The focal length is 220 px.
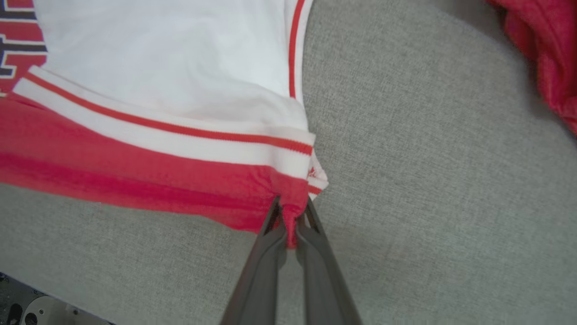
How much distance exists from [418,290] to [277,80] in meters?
0.144

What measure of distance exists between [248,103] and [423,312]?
15.5cm

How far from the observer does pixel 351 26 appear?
4.97 inches

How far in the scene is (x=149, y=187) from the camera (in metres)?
0.126

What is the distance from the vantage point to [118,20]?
123mm

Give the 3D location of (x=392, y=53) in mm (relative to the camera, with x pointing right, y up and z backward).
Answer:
(60, 73, -126)

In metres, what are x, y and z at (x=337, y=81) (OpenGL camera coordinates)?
(0.028, 0.056, -0.125)

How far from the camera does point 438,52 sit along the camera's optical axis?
12.7 cm

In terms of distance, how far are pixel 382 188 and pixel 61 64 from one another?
7.86 inches

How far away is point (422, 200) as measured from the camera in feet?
0.415

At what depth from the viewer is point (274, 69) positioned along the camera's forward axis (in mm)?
124

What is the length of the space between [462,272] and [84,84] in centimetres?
24.6

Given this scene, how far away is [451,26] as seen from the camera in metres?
0.127

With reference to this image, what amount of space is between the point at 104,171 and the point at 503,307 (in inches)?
9.80

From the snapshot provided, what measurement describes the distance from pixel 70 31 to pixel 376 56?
17.9 centimetres

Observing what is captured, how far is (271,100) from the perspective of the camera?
0.395 feet

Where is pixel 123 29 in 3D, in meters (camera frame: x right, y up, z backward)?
(-0.094, 0.086, -0.123)

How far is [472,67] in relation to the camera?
0.127 metres
